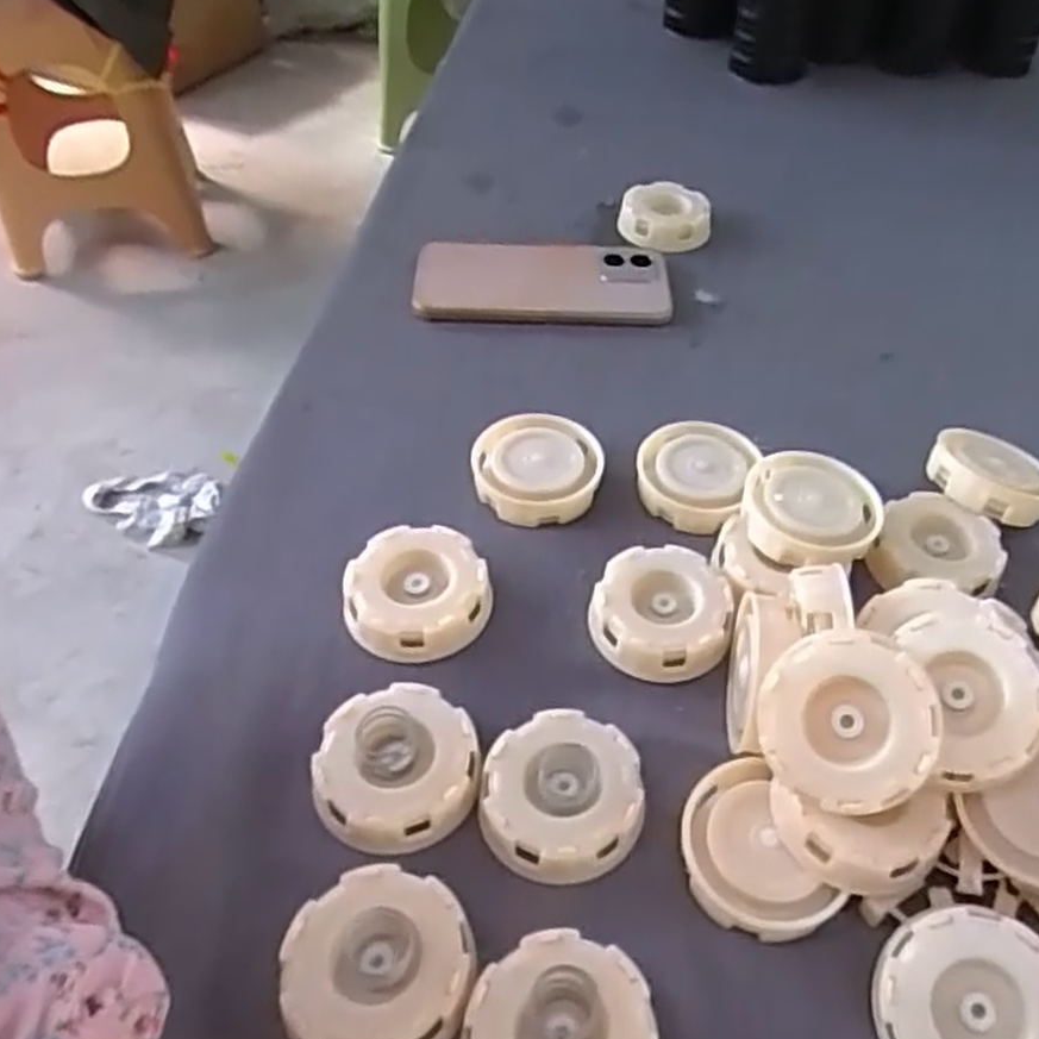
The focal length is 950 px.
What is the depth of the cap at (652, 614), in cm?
44.8
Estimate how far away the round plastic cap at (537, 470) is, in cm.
50.7
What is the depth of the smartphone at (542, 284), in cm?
63.1
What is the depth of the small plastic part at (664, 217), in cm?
70.0
